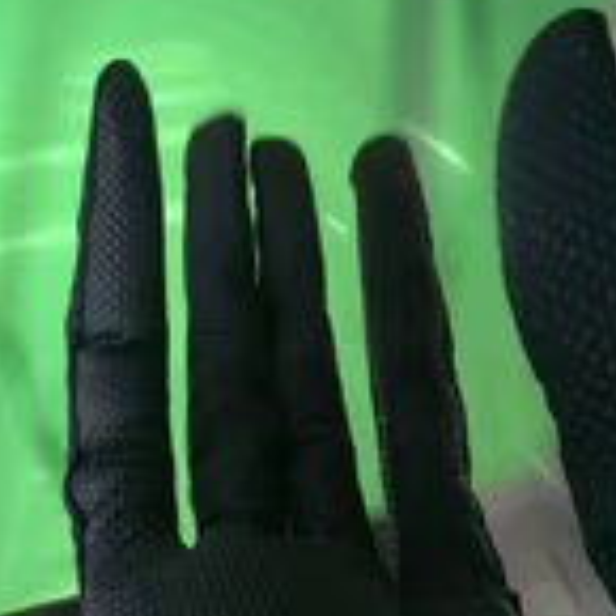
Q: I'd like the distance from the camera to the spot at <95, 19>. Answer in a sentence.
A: I'd estimate 101.4 centimeters.
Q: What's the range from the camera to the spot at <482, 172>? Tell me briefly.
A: About 135.7 centimeters.
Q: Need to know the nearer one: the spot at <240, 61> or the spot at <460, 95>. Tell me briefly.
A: Closer: the spot at <240, 61>
